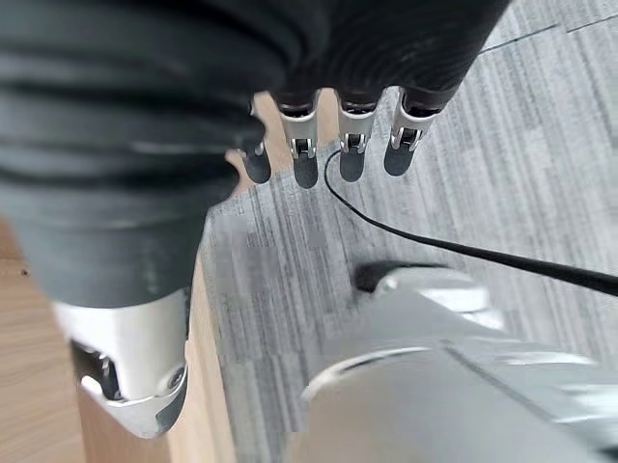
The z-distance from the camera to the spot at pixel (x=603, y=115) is 49.1 cm.
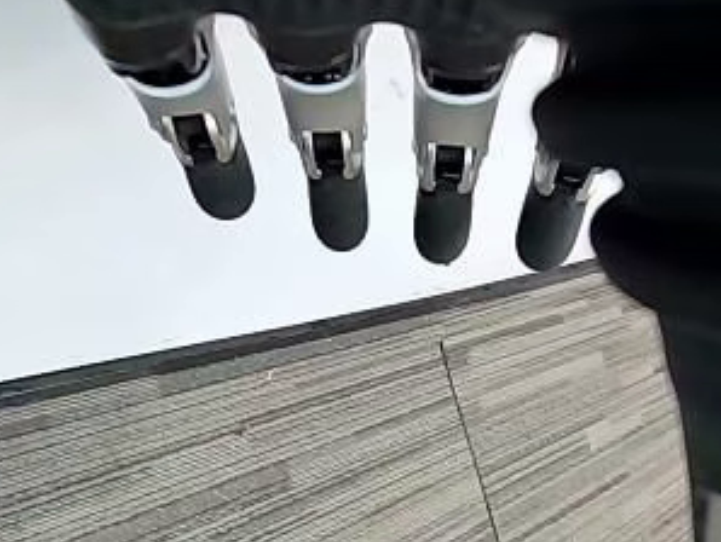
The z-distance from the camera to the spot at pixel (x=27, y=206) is 26.0 cm.
